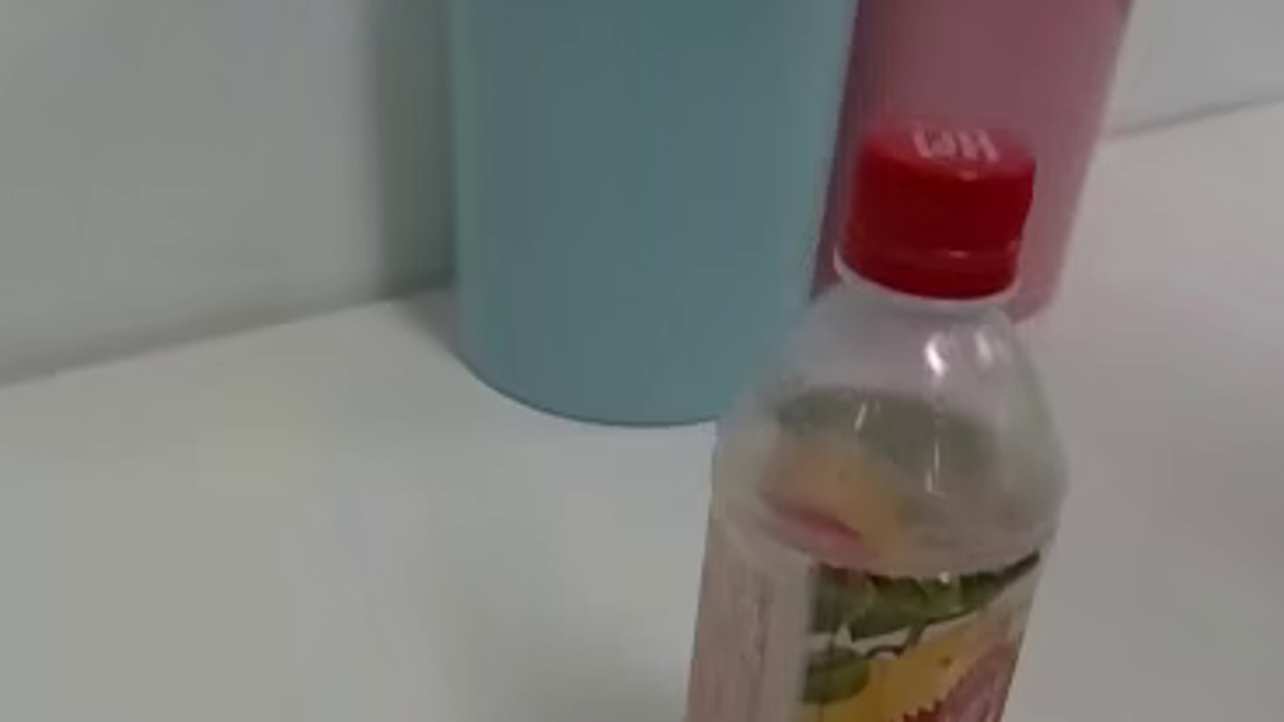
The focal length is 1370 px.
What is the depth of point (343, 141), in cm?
57.4
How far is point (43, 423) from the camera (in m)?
0.53
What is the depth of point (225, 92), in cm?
53.7
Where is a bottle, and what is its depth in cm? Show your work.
Position in the image: (877, 542)
Opposite edges: (710, 542), (1025, 621)
Span in pixels = sqrt((1025 - 710)^2 + (621 - 542)^2) = 325 px
Actual span: about 6.3 cm
Distance from the camera = focal length * actual span / span in pixels = 1370 * 6.3 / 325 = 26.6 cm
